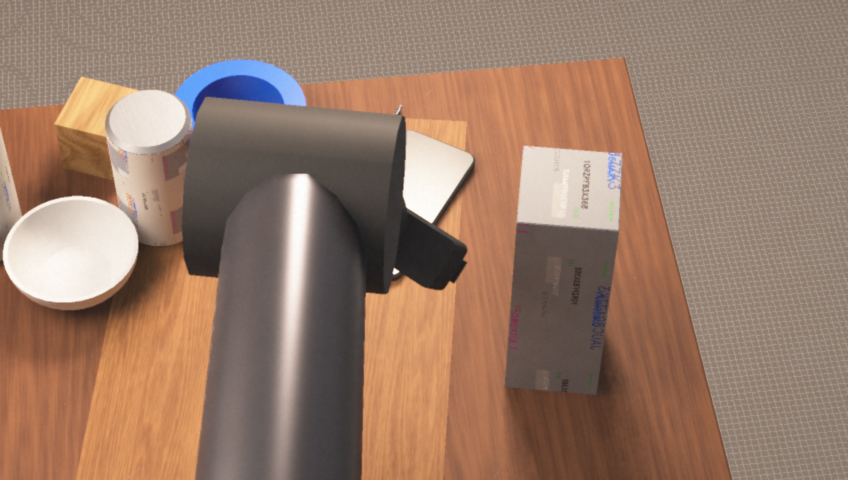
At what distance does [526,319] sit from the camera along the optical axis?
4.621ft

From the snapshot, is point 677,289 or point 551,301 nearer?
point 551,301

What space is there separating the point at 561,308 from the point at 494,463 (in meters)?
0.133

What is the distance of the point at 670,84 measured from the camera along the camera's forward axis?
2951 millimetres

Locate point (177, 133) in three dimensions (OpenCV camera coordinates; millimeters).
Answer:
(-188, -81, 1474)

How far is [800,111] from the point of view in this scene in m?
2.919

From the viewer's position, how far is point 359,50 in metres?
2.990

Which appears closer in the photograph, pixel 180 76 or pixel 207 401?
pixel 207 401

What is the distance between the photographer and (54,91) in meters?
2.932

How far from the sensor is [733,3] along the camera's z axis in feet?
10.040

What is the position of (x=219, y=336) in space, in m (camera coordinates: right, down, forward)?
(-0.107, 0.050, 1.012)

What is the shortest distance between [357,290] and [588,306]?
37.1cm

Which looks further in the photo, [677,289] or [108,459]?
[677,289]

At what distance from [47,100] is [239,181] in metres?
1.890

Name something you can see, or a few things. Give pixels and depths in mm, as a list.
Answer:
- box (563, 268): 1357 mm
- can (150, 162): 1474 mm

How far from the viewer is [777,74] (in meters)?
2.966

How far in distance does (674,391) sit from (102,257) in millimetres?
465

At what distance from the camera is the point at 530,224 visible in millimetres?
1322
